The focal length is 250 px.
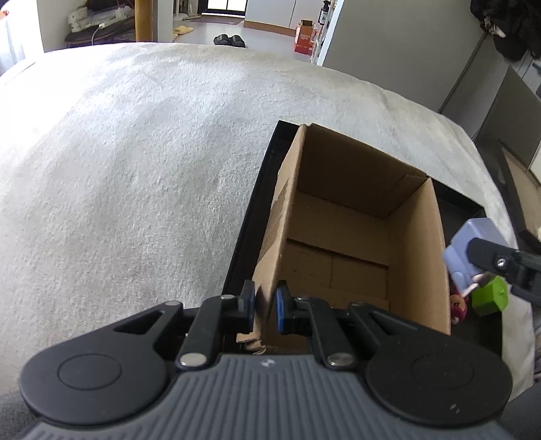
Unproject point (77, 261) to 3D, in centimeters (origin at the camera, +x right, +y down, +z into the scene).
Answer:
(-20.6, 3.8, 21.6)

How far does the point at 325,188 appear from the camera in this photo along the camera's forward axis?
26.8cm

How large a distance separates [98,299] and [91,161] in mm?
197

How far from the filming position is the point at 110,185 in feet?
0.876

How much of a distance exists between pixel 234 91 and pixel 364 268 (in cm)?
39.1

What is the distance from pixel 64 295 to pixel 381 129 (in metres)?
0.593

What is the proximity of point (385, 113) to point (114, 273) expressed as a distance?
61.1 centimetres

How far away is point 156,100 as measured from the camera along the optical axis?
1.244 ft

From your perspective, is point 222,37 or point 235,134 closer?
point 235,134

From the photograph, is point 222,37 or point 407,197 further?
point 222,37

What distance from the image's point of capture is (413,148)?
44.8 centimetres

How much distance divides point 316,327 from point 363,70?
168.6 centimetres

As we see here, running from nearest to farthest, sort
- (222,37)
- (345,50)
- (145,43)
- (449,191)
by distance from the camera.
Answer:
(449,191)
(145,43)
(345,50)
(222,37)

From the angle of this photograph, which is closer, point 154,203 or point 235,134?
point 154,203

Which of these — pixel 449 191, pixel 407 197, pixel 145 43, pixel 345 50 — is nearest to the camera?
pixel 407 197

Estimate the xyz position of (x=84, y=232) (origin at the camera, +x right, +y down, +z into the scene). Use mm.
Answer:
(-208, 7, 233)

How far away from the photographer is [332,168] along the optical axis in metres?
0.246

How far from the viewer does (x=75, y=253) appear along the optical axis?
21.9 centimetres

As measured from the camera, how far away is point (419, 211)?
0.742 feet

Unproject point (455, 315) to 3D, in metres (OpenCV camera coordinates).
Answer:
(0.233, 0.110, 0.232)

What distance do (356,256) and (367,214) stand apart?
0.207ft

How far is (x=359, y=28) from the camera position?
105.1 cm

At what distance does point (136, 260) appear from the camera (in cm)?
23.1
